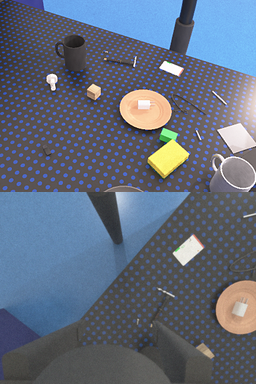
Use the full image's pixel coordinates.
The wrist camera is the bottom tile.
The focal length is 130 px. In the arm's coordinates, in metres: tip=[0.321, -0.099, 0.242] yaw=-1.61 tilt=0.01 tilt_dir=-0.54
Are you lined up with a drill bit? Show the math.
Drill bit: at (166, 292)
Spot straight below the gripper: (124, 288)
Gap right in the picture ≈ 0.135 m
Gap up in the picture ≈ -0.011 m
Picture right, in the arm's axes = (cos(yaw), sin(yaw)) = (cos(-1.61), sin(-1.61)) = (-0.039, -0.999)
Picture up, in the arm's axes = (-sin(yaw), cos(yaw)) = (0.999, -0.039)
Move = gap right × picture right + gap up × picture up = 0.135 × (-0.039, -0.999) + (-0.011) × (0.999, -0.039) = (-0.016, -0.134) m
Goal = tip + move = (0.321, -0.099) + (-0.016, -0.134) = (0.305, -0.233) m
Distance to move = √((-0.016)² + (-0.134)²) = 0.135 m
Lined up (within 0.02 m)? 0.135 ≥ 0.02, so no
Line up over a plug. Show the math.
Plug: at (240, 307)
Spot straight below the gripper: (124, 288)
Gap right in the picture ≈ 0.360 m
Gap up in the picture ≈ -0.051 m
Picture right, in the arm's axes = (cos(yaw), sin(yaw)) = (cos(-1.61), sin(-1.61)) = (-0.039, -0.999)
Picture up, in the arm's axes = (-sin(yaw), cos(yaw)) = (0.999, -0.039)
Move = gap right × picture right + gap up × picture up = 0.360 × (-0.039, -0.999) + (-0.051) × (0.999, -0.039) = (-0.065, -0.358) m
Goal = tip + move = (0.321, -0.099) + (-0.065, -0.358) = (0.256, -0.457) m
Distance to move = √((-0.065)² + (-0.358)²) = 0.364 m
Lined up already (within 0.02 m)? 0.364 ≥ 0.02, so no
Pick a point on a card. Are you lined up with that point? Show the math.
Card: at (188, 250)
Spot straight below the gripper: (124, 288)
Gap right in the picture ≈ 0.199 m
Gap up in the picture ≈ 0.126 m
Picture right, in the arm's axes = (cos(yaw), sin(yaw)) = (cos(-1.61), sin(-1.61)) = (-0.039, -0.999)
Picture up, in the arm's axes = (-sin(yaw), cos(yaw)) = (0.999, -0.039)
Move = gap right × picture right + gap up × picture up = 0.199 × (-0.039, -0.999) + 0.126 × (0.999, -0.039) = (0.118, -0.204) m
Goal = tip + move = (0.321, -0.099) + (0.118, -0.204) = (0.439, -0.303) m
Distance to move = √(0.118² + (-0.204)²) = 0.236 m
Lined up (within 0.02 m)? 0.236 ≥ 0.02, so no
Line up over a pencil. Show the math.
Pencil: at (160, 309)
Spot straight below the gripper: (124, 288)
Gap right in the picture ≈ 0.119 m
Gap up in the picture ≈ -0.064 m
Picture right, in the arm's axes = (cos(yaw), sin(yaw)) = (cos(-1.61), sin(-1.61)) = (-0.039, -0.999)
Picture up, in the arm's axes = (-sin(yaw), cos(yaw)) = (0.999, -0.039)
Move = gap right × picture right + gap up × picture up = 0.119 × (-0.039, -0.999) + (-0.064) × (0.999, -0.039) = (-0.069, -0.116) m
Goal = tip + move = (0.321, -0.099) + (-0.069, -0.116) = (0.252, -0.215) m
Distance to move = √((-0.069)² + (-0.116)²) = 0.135 m
Lined up already (within 0.02 m)? 0.135 ≥ 0.02, so no
